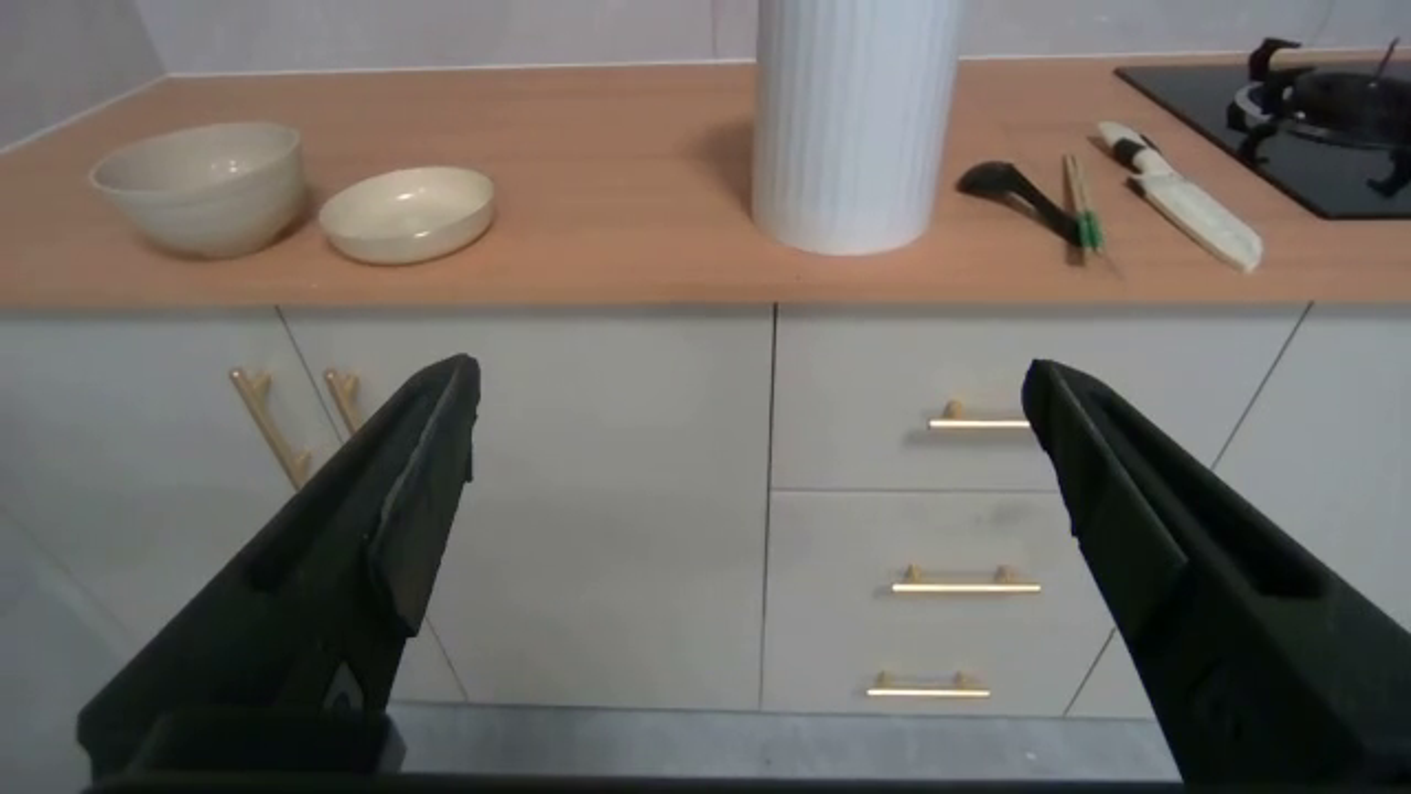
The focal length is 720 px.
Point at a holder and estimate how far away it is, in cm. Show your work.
Pixel: (856, 122)
Endpoints: (754, 122), (943, 129)
Apparent span = √((943 − 754)² + (129 − 122)²) = 189 px
Real span ≈ 12.0 cm
Depth = focal length × real span / apparent span = 720 × 12.0 / 189 = 45.7 cm
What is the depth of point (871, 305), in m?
0.49
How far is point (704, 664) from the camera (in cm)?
81.9
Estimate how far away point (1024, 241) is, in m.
0.50
